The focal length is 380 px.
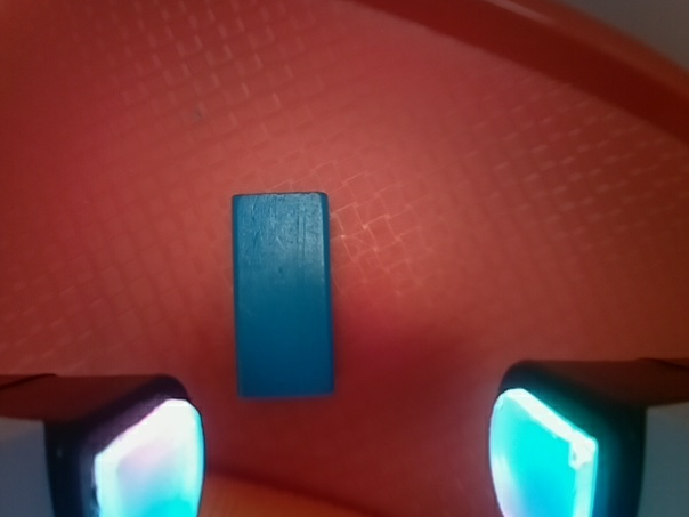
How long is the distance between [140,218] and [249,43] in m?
0.076

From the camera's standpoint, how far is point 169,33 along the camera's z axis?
0.440ft

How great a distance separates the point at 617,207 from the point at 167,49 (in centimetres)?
18.2

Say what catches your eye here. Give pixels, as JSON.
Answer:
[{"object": "small rigid blue rectangular block", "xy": [282, 292]}]

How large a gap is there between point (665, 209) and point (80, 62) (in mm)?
236

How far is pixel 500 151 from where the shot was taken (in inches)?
5.55

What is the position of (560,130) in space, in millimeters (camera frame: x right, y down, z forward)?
(83, -49, 143)

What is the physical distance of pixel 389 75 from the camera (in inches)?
5.49

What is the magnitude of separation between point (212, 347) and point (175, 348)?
0.013 metres

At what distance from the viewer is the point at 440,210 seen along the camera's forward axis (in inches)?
5.45

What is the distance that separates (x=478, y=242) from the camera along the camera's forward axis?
139 millimetres

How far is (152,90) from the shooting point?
0.437 ft

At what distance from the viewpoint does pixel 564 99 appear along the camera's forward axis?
14.4cm

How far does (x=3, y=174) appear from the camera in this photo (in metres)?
0.128

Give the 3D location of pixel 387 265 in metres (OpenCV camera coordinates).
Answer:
(0.015, 0.002, 0.136)
